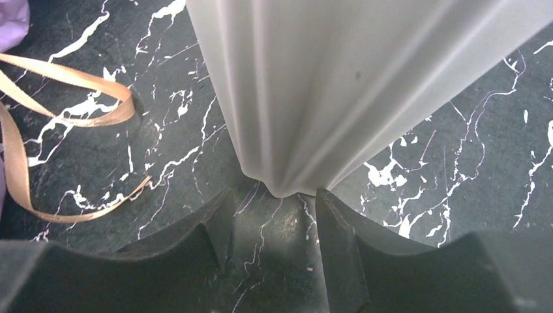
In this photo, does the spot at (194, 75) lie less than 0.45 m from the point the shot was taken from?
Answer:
Yes
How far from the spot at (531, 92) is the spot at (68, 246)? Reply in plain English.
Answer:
0.32 m
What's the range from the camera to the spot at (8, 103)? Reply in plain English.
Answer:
Somewhere near 0.18 m.
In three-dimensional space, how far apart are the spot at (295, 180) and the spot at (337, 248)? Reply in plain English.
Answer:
Just about 0.07 m.
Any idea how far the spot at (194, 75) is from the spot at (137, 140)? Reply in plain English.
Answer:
approx 0.06 m
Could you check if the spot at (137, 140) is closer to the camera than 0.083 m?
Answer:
No
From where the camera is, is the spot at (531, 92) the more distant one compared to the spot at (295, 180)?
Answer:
Yes
